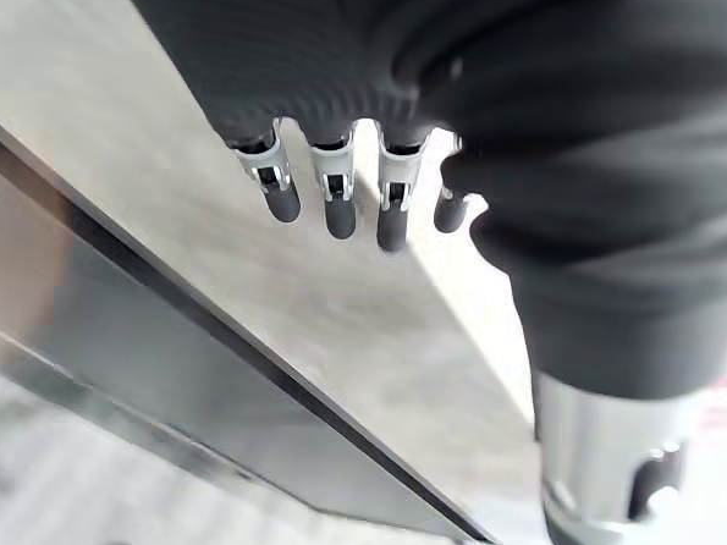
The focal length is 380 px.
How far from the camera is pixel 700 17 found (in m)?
0.039

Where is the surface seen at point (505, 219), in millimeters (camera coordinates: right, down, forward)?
(24, -9, 65)

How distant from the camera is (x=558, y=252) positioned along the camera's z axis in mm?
60

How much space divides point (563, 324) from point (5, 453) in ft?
2.770

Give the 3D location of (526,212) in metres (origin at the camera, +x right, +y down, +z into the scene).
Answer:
(0.026, -0.010, 0.060)

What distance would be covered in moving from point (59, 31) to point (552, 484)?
251mm

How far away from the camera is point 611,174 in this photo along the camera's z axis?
0.051 meters

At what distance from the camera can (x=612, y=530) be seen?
0.102 m

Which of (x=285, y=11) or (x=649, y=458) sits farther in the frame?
(x=649, y=458)

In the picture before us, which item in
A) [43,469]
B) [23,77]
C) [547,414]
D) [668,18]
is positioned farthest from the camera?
[43,469]

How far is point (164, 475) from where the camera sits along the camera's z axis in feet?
2.533

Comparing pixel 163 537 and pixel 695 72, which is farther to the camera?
pixel 163 537

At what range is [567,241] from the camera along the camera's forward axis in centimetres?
5.8

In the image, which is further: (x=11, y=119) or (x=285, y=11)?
(x=11, y=119)

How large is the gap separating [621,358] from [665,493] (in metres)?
0.048

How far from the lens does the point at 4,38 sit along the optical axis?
17.5cm

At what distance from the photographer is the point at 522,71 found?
0.156 ft

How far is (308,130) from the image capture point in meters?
0.086

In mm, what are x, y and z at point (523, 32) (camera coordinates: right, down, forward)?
(18, -27, 44)

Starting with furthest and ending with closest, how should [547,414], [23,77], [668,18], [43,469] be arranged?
1. [43,469]
2. [23,77]
3. [547,414]
4. [668,18]

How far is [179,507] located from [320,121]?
94.4cm

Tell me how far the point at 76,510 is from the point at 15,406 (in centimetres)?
20.3

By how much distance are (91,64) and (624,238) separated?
0.217 metres
